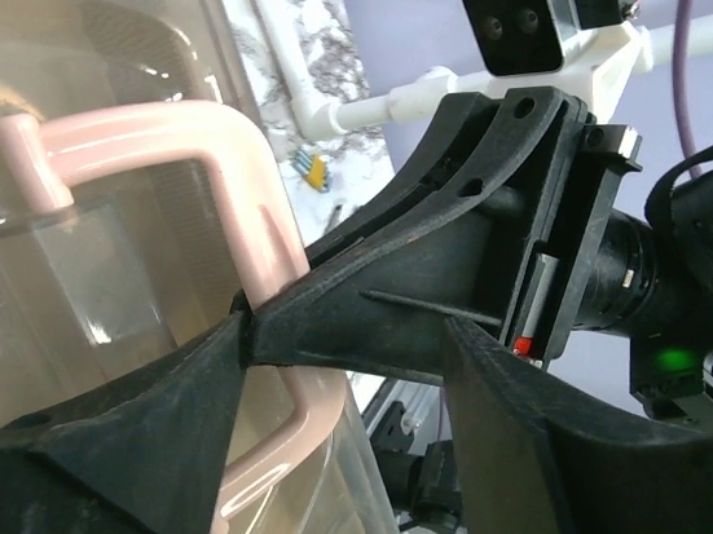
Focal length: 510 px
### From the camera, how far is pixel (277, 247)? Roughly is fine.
Approx. 0.15 m

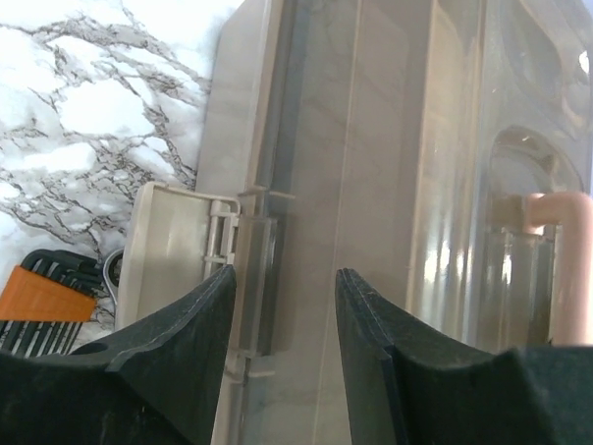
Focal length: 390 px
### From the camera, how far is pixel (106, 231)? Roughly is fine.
Approx. 0.26 m

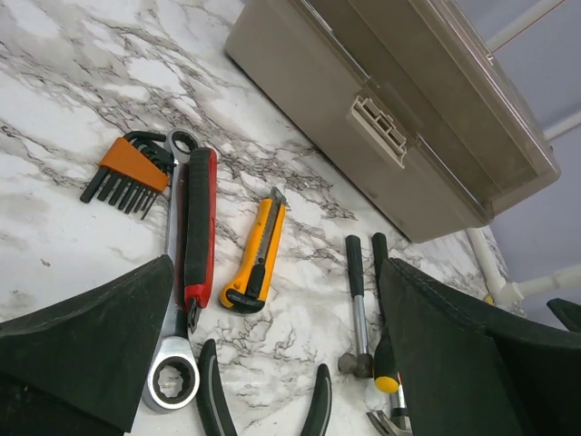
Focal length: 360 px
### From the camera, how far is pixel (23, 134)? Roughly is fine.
Approx. 0.24 m

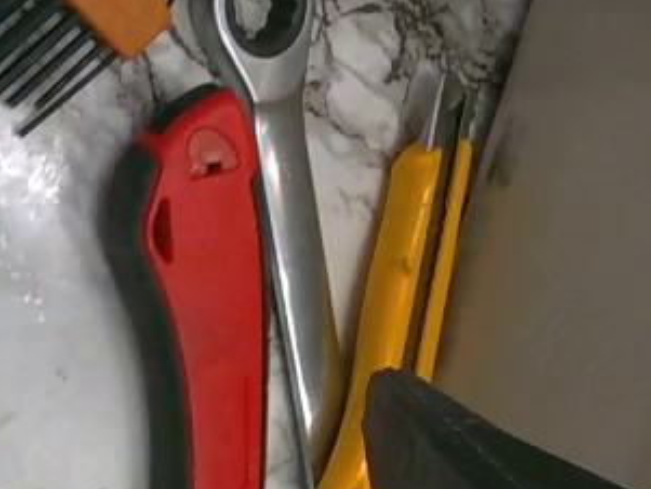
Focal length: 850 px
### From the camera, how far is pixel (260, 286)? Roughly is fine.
Approx. 0.22 m

